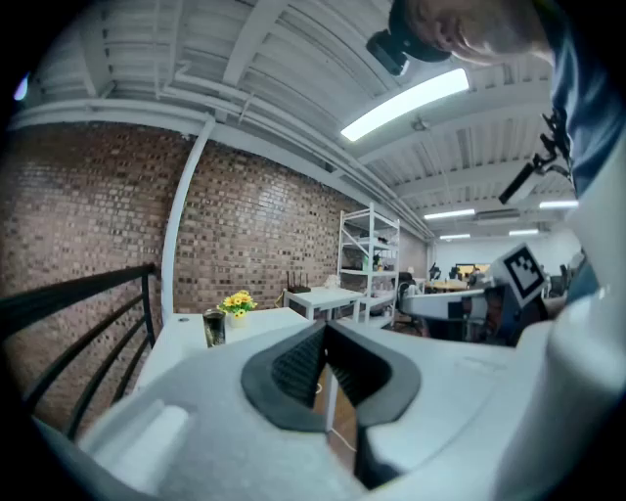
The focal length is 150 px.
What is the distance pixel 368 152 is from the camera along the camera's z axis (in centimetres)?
172.6

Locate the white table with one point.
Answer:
[181, 339]

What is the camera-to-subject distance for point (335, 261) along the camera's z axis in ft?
7.468

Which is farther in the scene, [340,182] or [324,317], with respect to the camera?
[340,182]

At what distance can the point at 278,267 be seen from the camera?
66.90 inches

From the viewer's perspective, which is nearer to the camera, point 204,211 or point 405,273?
point 204,211

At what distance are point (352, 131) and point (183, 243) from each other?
190.1 centimetres

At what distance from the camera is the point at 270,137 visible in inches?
62.96

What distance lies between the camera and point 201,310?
114.7cm

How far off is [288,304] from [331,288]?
23.92 inches

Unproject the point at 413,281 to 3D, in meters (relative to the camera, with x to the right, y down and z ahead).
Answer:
(1.782, 0.623, 2.461)

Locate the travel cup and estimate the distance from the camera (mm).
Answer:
(214, 327), 386 mm

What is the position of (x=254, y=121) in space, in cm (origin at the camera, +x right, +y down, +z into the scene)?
(-68.0, -135.4, 121.2)

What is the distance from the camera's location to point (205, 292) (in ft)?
3.928

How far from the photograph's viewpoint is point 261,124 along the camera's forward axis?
49.74 inches

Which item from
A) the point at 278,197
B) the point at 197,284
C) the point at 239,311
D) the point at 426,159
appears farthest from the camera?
the point at 426,159

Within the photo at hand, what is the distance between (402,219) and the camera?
3906mm

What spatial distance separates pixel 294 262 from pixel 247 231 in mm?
684

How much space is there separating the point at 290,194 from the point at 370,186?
5.153 ft
